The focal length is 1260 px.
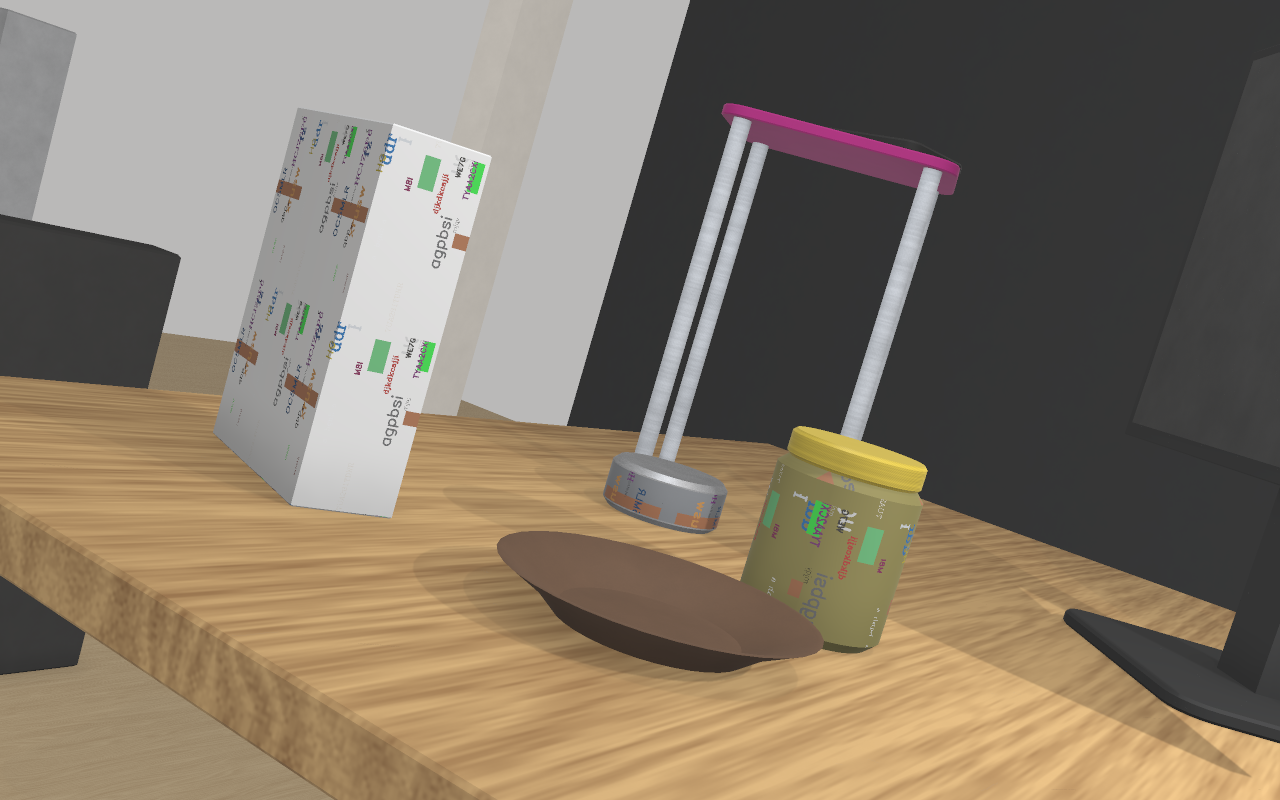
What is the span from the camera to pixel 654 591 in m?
0.656

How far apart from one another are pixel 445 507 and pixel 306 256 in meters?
0.165

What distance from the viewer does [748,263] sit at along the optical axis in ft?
16.382

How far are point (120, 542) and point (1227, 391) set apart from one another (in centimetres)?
81.2

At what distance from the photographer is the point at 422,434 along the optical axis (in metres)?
0.949

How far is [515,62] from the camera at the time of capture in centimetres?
320.0

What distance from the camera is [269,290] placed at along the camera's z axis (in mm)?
714

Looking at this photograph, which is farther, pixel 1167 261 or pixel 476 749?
pixel 1167 261

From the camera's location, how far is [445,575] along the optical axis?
23.53 inches

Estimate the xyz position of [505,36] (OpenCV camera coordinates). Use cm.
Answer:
(-33.8, -91.5, 317.7)

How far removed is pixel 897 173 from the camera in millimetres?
984

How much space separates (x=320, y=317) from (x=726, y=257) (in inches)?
18.70

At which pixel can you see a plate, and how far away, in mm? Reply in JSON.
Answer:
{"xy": [657, 603], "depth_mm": 644}

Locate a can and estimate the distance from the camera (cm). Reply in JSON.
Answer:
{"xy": [664, 493], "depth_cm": 86.0}

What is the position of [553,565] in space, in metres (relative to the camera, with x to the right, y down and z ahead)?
(-0.043, 0.083, 0.631)

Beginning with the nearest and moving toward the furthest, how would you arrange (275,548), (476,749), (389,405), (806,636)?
1. (476,749)
2. (275,548)
3. (806,636)
4. (389,405)

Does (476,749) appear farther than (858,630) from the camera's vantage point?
No

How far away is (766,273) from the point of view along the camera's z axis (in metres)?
4.888

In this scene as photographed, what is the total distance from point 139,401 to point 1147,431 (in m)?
0.811
